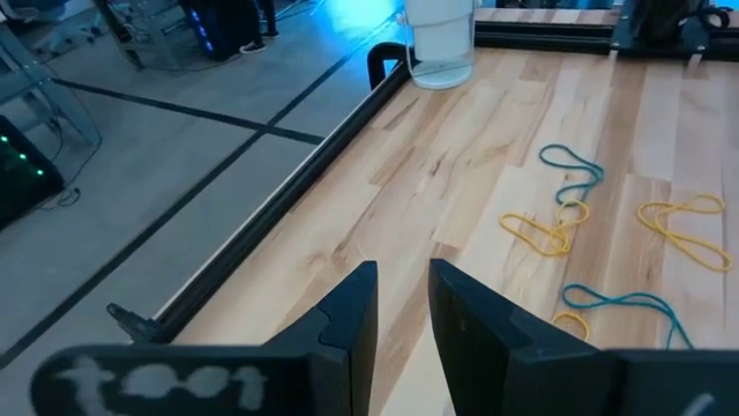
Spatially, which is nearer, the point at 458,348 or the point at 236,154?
the point at 458,348

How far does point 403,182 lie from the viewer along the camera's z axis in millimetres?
491

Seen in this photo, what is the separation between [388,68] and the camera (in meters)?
0.712

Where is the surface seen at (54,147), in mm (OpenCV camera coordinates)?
(-2051, -418, 2394)

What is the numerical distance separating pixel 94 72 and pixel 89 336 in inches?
121.74

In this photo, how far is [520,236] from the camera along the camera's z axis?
400mm

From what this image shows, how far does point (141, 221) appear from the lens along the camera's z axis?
1843mm

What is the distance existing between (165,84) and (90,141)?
0.753 m

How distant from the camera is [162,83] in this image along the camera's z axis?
298.9 centimetres

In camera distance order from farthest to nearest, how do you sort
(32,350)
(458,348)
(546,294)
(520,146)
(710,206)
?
(32,350), (520,146), (710,206), (546,294), (458,348)

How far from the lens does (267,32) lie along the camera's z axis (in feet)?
10.648

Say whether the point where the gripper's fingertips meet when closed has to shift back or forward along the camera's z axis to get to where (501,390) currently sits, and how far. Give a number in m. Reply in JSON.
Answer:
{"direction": "back", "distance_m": 0.048}

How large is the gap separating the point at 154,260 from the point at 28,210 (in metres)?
1.069

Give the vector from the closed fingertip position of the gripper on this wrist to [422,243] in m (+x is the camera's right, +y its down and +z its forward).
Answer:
(0.046, 0.016, 0.306)

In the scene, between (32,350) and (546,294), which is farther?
(32,350)

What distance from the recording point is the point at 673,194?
40.3 cm

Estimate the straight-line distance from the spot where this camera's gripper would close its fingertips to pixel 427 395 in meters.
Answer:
0.240

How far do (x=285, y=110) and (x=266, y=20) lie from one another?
1418 millimetres

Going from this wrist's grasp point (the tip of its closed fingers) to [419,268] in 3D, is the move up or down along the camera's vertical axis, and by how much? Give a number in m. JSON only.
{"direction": "down", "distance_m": 0.040}

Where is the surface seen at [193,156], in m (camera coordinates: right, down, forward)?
(-1.036, -0.322, 2.164)

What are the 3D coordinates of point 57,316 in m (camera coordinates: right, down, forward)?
(-1.291, 0.427, 1.519)

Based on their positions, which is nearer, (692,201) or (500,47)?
(692,201)

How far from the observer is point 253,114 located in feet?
7.798

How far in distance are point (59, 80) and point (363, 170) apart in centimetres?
429.1

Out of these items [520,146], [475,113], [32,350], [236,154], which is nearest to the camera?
[520,146]

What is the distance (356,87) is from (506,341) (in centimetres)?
246.2

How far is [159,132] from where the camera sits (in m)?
2.434
